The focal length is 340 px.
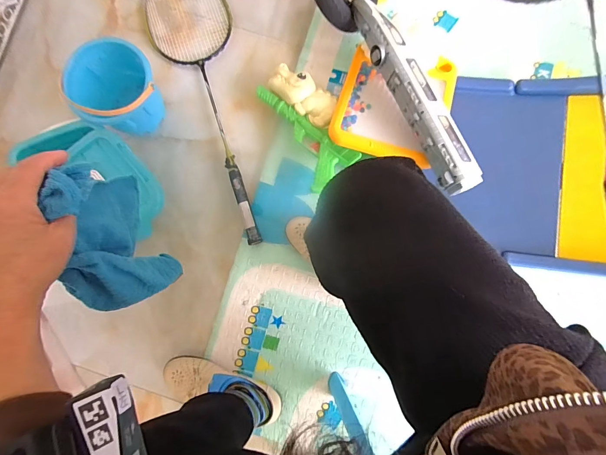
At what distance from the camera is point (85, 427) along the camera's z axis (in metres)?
0.220

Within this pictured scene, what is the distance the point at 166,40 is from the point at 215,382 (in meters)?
0.746

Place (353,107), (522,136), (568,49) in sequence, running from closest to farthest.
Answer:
(353,107) → (522,136) → (568,49)

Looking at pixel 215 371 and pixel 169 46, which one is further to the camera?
pixel 169 46

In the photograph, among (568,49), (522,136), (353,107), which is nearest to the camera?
(353,107)

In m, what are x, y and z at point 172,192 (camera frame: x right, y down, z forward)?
(-0.289, -0.077, 0.744)

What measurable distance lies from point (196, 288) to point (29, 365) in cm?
45.7

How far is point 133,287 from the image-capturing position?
1.273 ft

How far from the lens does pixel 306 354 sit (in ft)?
2.258

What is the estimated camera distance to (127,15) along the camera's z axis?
78.5 cm

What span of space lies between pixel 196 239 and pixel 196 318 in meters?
0.167

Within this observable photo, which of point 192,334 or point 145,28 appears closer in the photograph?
point 192,334

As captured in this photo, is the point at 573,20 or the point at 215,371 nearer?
the point at 215,371

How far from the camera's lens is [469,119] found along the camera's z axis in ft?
2.473

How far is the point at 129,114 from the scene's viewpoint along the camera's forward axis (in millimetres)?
638

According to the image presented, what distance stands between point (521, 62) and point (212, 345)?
91.8 cm

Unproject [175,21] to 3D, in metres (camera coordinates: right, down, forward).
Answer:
(-0.295, -0.477, 0.781)

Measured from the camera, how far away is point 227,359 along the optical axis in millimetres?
685

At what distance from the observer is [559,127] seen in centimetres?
68.0

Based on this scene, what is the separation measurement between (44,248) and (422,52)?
2.588ft

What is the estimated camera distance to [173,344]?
704mm

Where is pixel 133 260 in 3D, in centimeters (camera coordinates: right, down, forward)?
(-19.8, 3.9, 39.3)

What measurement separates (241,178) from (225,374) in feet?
1.298
